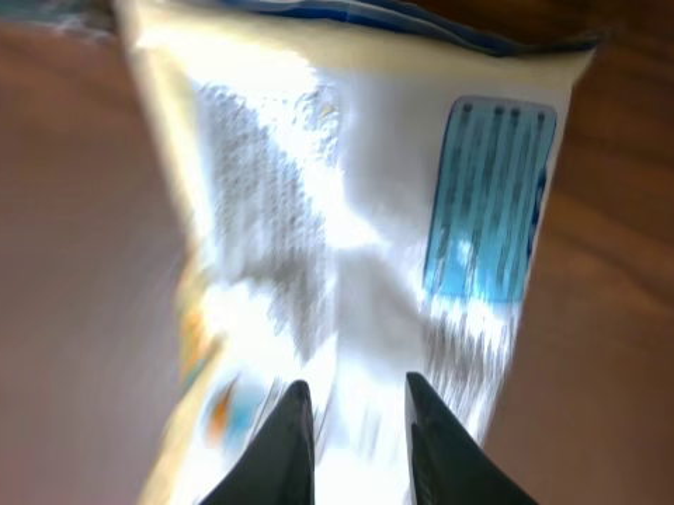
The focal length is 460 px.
[request] How far does the camera sit from pixel x=76, y=335?
[reply] roughly 17.7 centimeters
[request] is pixel x=267, y=331 further away than 8 centimeters from cam
Return a boolean.
[reply] true
[request] Estimate the distance from the camera to pixel x=633, y=298.
[reply] roughly 16.6 centimeters
[request] need distance pixel x=396, y=184 to pixel x=633, y=298
[reply] roughly 10.0 centimeters
[request] Find the distance between pixel x=162, y=27 and the camera.
[reply] roughly 14.4 centimeters
